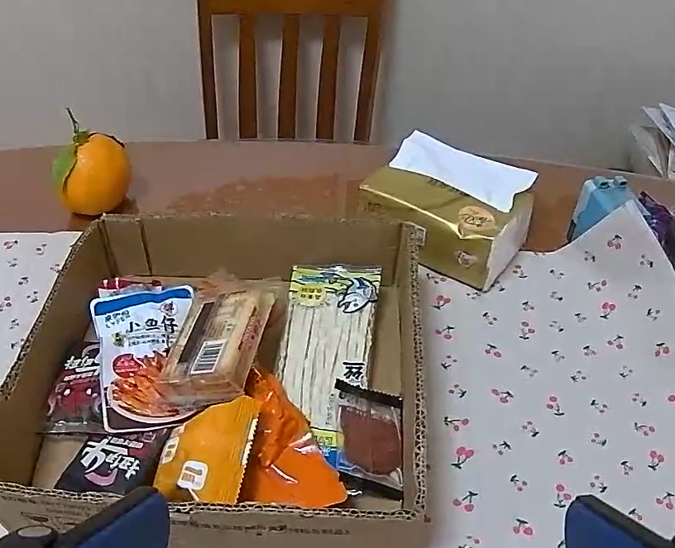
measured depth of the open cardboard box seen at (308,536):
294 millimetres
the cherry-print cloth seen at (557,367) camera depth:
462 millimetres
pixel (641,291) distance from viewpoint:
492 millimetres
the orange pouch seen at (213,450) depth estimate:
316 millimetres
